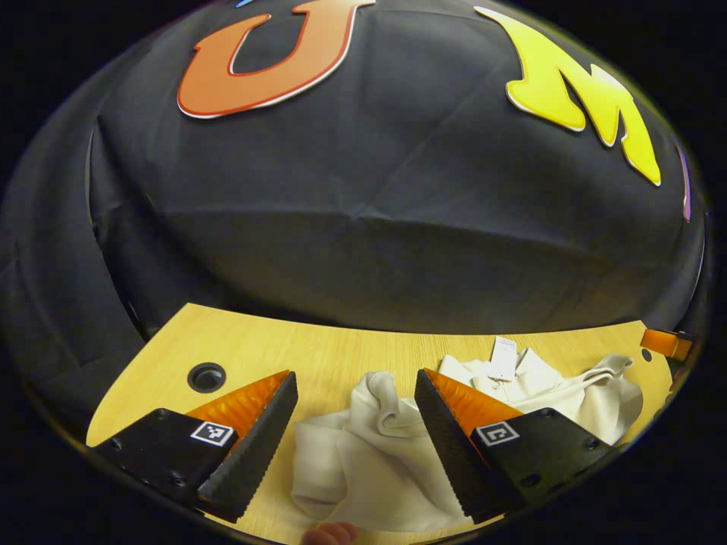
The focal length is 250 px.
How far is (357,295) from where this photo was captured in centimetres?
32.3

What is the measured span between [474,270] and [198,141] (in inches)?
16.42

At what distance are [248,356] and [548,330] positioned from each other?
0.49 metres

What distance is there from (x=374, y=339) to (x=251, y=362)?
17.5cm

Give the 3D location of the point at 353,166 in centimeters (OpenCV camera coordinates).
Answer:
(-1.1, -12.9, 23.5)

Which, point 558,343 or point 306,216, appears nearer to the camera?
point 306,216

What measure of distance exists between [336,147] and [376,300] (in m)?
0.22

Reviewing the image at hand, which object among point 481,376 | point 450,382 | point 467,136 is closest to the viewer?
point 450,382

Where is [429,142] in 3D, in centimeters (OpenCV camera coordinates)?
(6.9, -15.4, 21.2)

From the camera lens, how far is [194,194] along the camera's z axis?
0.26 metres

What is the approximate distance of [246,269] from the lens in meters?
0.32

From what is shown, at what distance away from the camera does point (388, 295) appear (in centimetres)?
31.7

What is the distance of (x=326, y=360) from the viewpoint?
291mm

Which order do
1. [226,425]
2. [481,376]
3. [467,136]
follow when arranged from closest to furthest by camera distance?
[226,425] → [467,136] → [481,376]

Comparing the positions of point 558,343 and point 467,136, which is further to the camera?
point 558,343

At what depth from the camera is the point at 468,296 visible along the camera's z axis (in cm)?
30.6

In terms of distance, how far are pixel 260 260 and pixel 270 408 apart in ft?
0.84

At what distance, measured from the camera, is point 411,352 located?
0.31 meters

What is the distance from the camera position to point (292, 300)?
0.34 m

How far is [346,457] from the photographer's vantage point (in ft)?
0.50

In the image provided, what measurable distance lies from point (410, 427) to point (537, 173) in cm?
33.6

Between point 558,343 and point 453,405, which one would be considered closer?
point 453,405

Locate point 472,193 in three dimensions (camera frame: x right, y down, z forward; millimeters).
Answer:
(120, -99, 234)
